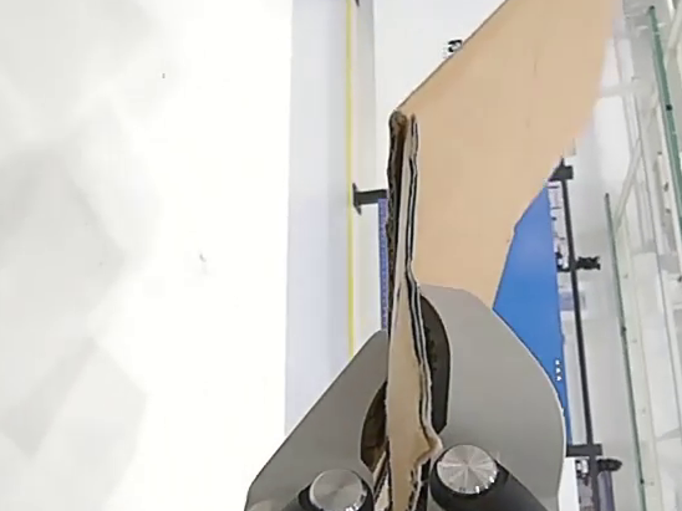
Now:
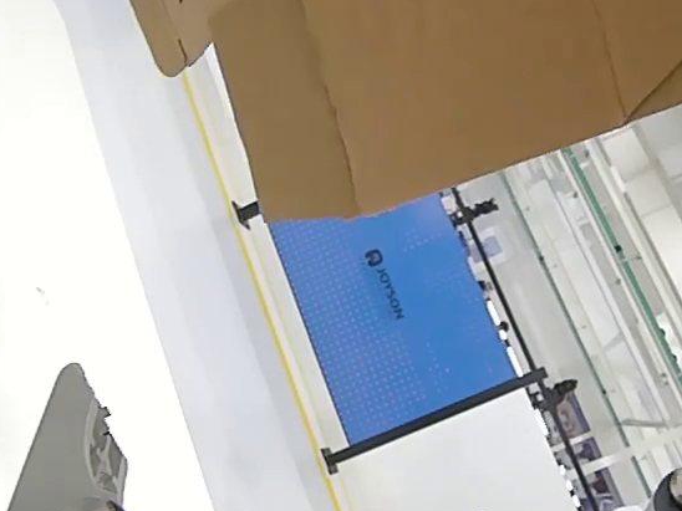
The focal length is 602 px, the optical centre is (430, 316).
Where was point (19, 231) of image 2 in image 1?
[202, 193]
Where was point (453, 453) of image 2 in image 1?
hidden
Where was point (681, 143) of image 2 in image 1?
out of view
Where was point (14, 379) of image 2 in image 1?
[156, 350]
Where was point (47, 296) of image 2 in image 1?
[208, 267]
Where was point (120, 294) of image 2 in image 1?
[267, 277]
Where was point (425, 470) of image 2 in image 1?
hidden
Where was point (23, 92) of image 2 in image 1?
[243, 51]
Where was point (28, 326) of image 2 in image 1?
[183, 295]
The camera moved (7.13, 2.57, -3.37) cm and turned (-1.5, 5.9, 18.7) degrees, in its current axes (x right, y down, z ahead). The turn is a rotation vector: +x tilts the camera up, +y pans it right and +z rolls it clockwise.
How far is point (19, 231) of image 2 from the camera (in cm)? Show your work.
Match in image 1: (202, 193)
Lens distortion: small
Without the rotation = (202, 193) rotated by (1.5, -5.9, -18.7) degrees = (96, 265)
Shift in x = 96 - 19 = 77 px
Pixels from centre = 96 - 430 = -334 px
Depth = (focal length * move right - pixels from centre * move ahead) / shift = (602 * 7.13 - (-334) * (-3.37)) / 77 = (4292.26 - 1125.58) / 77 = 3166.68 / 77 = 41.1 cm
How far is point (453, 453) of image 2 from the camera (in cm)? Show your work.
Match in image 1: hidden, so can't triangulate
Depth ~ 269.5 cm
